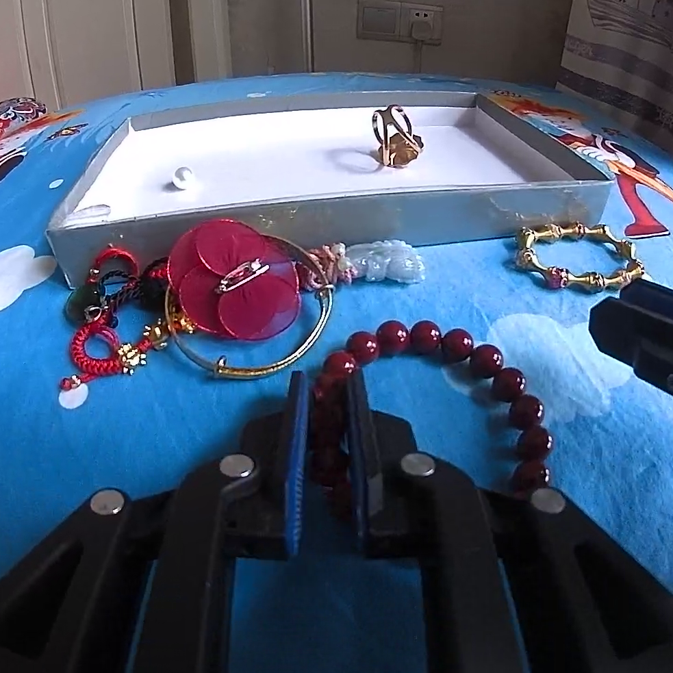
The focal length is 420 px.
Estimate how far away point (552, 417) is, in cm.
12.4
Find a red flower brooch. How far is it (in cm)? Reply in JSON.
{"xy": [232, 280], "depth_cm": 14.4}
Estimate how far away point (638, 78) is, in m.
0.451
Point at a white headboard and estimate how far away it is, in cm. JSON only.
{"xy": [22, 2], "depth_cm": 63.3}
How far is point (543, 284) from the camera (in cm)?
17.8
